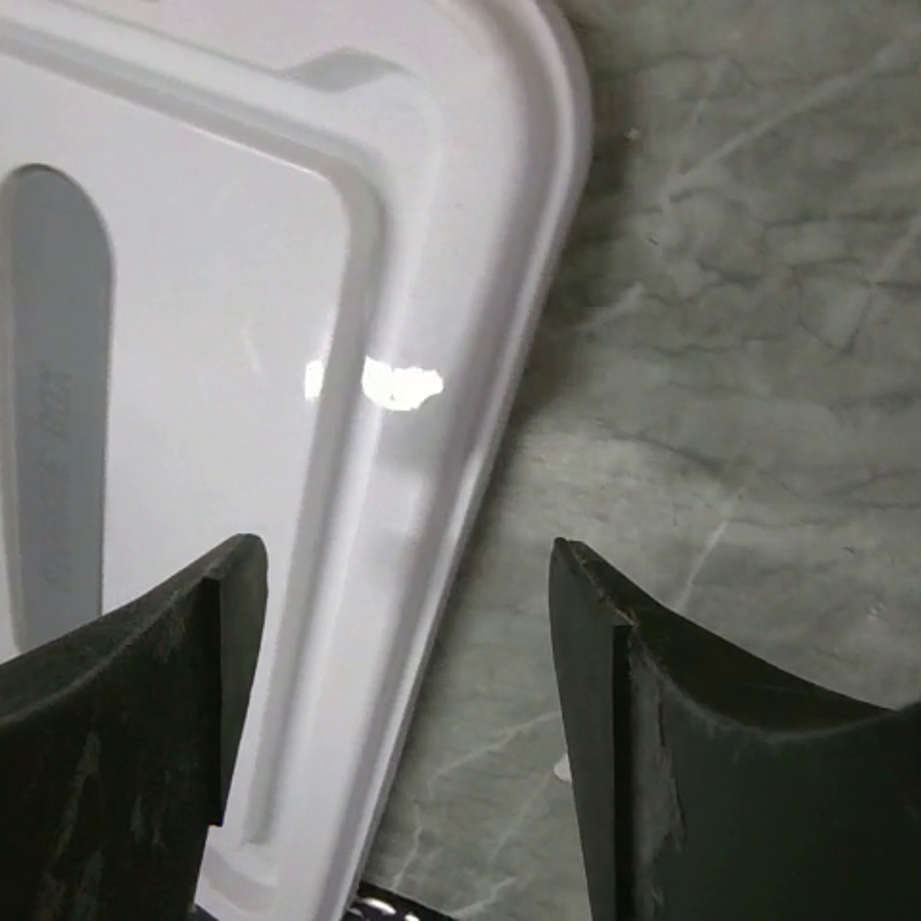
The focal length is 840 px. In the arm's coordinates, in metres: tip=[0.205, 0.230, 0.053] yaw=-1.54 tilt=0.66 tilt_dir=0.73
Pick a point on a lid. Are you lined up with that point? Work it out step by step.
Lid: at (177, 219)
Spot straight below the gripper: (493, 484)
Gap right in the picture ≈ -0.074 m
Gap up in the picture ≈ 0.053 m
Picture right, in the arm's axes = (cos(yaw), sin(yaw)) = (cos(-1.54), sin(-1.54)) = (0.031, -1.000)
Picture up, in the arm's axes = (-sin(yaw), cos(yaw)) = (1.000, 0.031)
Move = gap right × picture right + gap up × picture up = -0.074 × (0.031, -1.000) + 0.053 × (1.000, 0.031) = (0.051, 0.076) m
Goal = tip + move = (0.205, 0.230) + (0.051, 0.076) = (0.256, 0.306) m
Length of the move = √(0.051² + 0.076²) = 0.092 m
Lined up (within 0.02 m)? 0.092 ≥ 0.02, so no
